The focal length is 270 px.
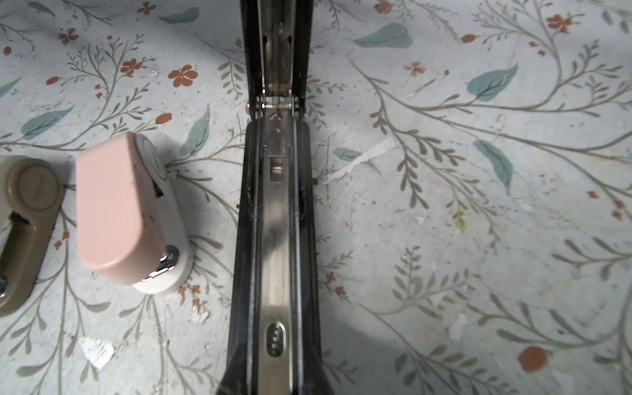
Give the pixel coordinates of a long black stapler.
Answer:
(274,229)

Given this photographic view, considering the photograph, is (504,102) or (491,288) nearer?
(491,288)

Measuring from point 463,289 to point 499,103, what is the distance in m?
0.094

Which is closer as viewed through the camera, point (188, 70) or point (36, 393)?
point (36, 393)

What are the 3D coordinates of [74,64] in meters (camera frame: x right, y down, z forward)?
(-0.154, -0.079, 0.154)

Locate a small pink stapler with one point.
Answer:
(125, 217)

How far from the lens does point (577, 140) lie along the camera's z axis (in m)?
0.150

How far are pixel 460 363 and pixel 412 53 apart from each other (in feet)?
0.480

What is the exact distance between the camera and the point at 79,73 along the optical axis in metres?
0.152

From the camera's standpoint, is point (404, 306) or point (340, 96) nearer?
point (404, 306)

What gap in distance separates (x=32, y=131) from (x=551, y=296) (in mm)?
265

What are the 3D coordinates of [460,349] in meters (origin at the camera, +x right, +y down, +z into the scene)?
(0.053, 0.054, 0.111)

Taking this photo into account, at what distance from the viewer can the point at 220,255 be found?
0.385 ft

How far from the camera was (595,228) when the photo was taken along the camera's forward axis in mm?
133

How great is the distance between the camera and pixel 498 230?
0.428 feet

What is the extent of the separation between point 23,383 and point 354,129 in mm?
181

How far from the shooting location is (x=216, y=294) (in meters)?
0.111

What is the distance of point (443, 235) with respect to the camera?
12.8cm

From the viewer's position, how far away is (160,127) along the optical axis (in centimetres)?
14.0
